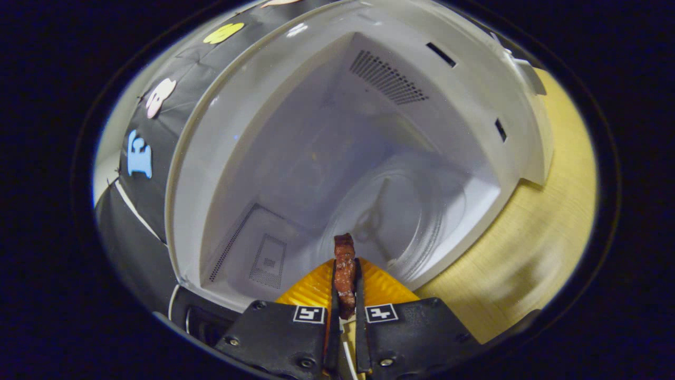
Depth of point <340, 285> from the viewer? approx. 88mm
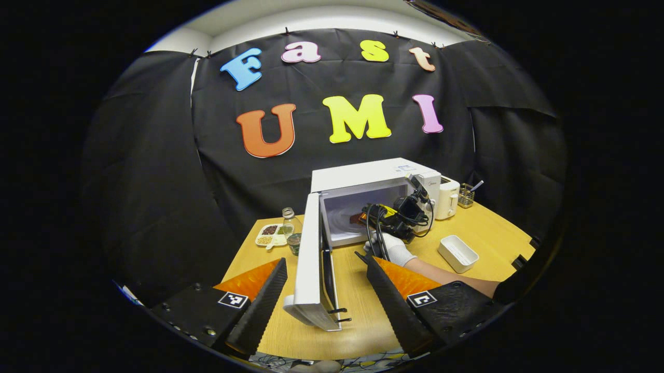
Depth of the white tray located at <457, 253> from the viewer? approx. 361mm
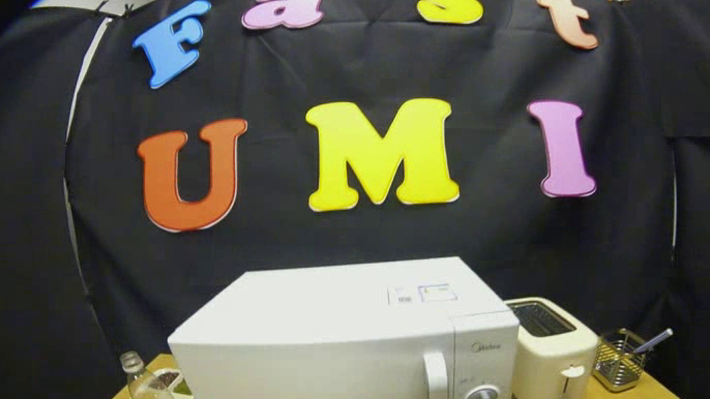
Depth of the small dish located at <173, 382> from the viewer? approx. 504mm
